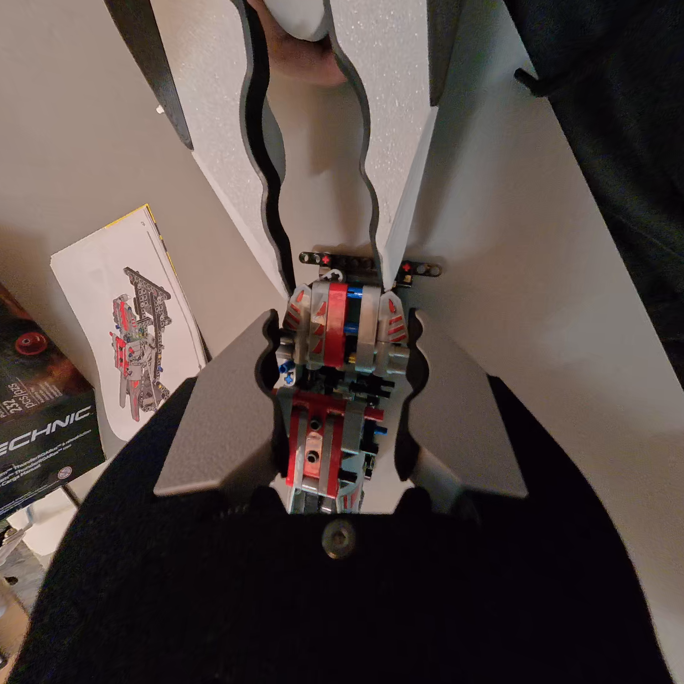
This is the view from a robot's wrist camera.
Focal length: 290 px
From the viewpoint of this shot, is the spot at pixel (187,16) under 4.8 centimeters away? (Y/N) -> N
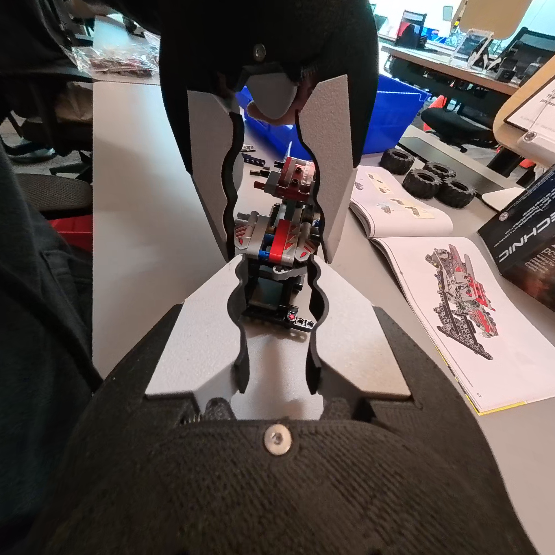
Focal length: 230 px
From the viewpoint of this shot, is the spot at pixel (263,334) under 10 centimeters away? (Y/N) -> N
